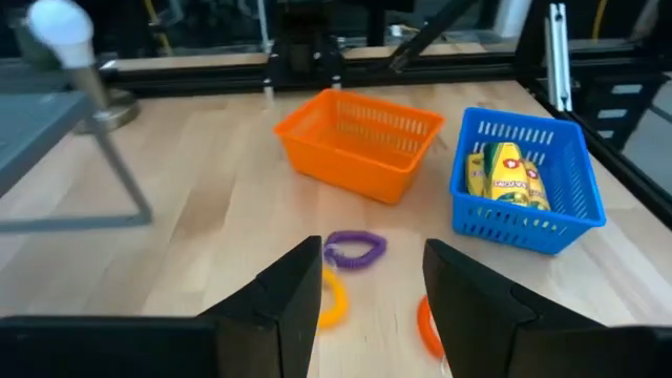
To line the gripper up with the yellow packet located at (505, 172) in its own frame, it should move 157 millimeters to the right and 43 millimeters down.
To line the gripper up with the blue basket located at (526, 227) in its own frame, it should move 153 millimeters to the right and 74 millimeters down.
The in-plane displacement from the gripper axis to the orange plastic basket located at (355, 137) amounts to 11 millimeters to the right and 32 millimeters down.
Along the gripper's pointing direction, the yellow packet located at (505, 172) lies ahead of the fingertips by 231 millimeters.
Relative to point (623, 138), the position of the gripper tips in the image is lower.
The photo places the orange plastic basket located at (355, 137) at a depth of 461 millimeters.
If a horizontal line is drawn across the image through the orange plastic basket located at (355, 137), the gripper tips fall below it.
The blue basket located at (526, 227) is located 241 millimeters from the end effector's fingertips.
